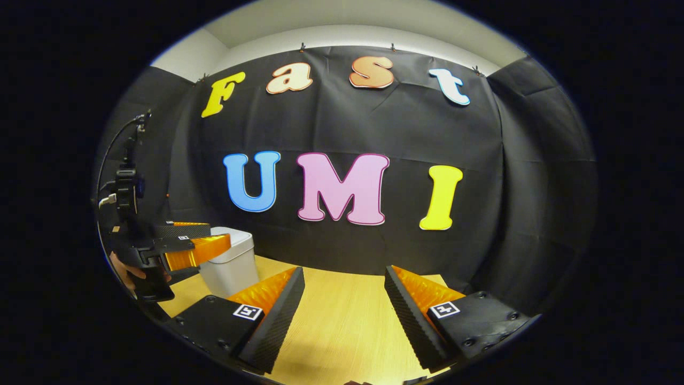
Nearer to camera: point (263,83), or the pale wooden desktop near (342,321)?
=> the pale wooden desktop near (342,321)
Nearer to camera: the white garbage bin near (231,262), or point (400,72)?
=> the white garbage bin near (231,262)
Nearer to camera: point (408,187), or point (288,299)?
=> point (288,299)
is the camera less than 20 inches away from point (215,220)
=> no
